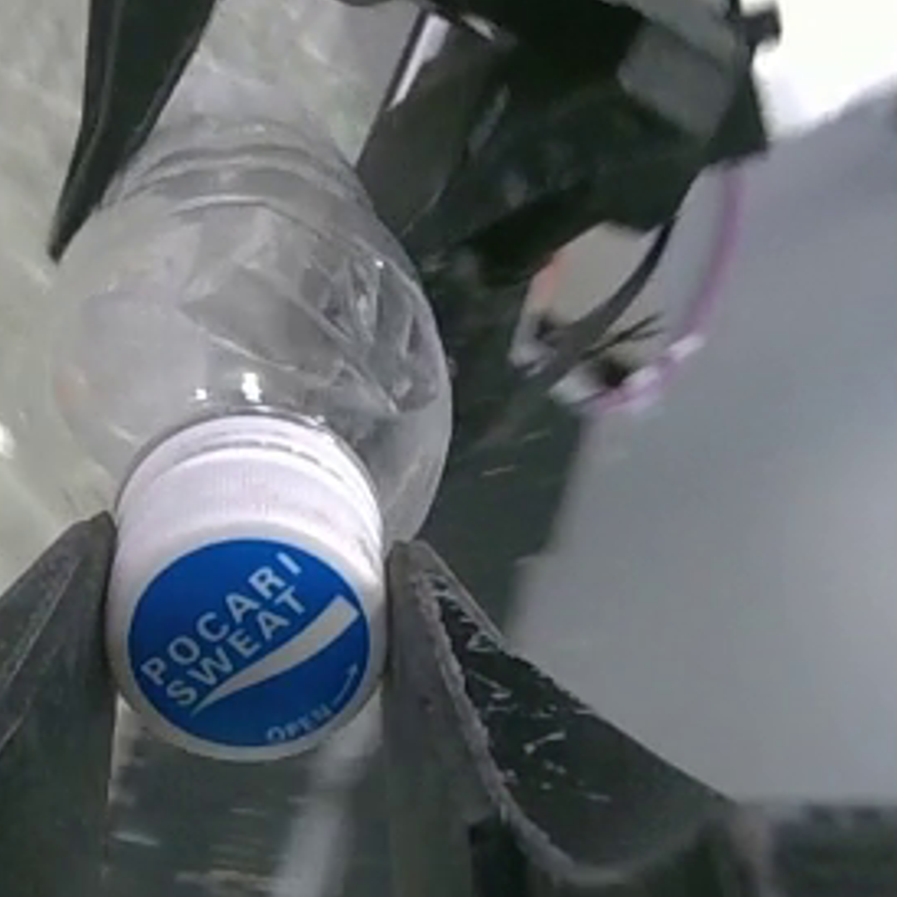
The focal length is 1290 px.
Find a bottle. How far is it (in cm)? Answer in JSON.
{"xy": [247, 348], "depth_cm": 17.9}
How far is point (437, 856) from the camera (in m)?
0.033
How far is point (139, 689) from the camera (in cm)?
9.6
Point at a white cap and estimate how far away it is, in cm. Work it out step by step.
Pixel: (247, 548)
Opposite edges: (109, 587), (384, 587)
Size in pixels = 384 - 109 = 275 px
True size ~ 2.8 cm
Depth = focal length * true size / size in pixels = 1290 * 2.8 / 275 = 13.1 cm
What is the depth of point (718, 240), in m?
0.584
